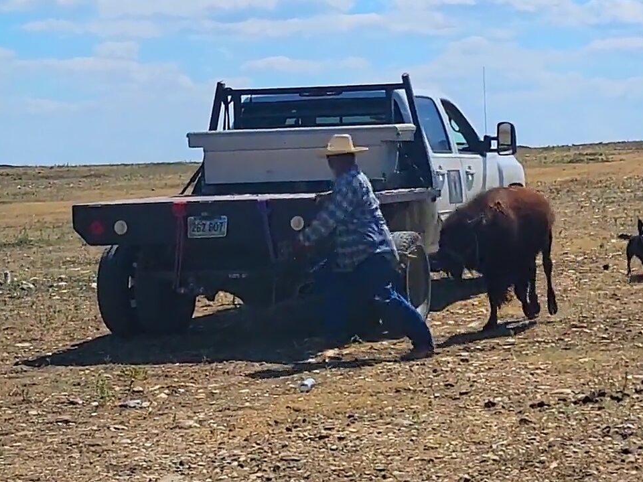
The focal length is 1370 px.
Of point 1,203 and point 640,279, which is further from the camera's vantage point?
point 1,203

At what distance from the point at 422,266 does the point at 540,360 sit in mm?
2154

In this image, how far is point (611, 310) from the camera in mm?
11525

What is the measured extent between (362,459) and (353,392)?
1.67 meters

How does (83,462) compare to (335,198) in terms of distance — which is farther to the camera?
(335,198)

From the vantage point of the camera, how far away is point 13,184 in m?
52.8

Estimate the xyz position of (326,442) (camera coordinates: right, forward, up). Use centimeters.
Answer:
(3, 723, -106)

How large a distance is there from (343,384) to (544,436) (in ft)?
6.61

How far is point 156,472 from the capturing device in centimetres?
685

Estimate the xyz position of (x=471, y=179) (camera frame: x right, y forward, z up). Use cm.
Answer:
(151, 1382, 62)

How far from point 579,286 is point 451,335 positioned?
2911 millimetres

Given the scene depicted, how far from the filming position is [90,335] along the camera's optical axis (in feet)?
39.0

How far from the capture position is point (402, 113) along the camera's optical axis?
40.7 ft

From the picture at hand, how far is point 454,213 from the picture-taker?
37.0 ft

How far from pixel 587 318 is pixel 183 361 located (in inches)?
132

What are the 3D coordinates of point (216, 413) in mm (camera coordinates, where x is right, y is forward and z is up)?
(-625, 8174, -1029)

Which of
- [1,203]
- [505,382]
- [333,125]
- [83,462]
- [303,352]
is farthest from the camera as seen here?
[1,203]

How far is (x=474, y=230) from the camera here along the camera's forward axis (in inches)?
433

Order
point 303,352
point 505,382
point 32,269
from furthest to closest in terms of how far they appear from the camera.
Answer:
1. point 32,269
2. point 303,352
3. point 505,382

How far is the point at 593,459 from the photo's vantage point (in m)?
6.61

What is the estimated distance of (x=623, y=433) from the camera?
701 centimetres

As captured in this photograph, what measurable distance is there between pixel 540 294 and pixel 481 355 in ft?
11.2
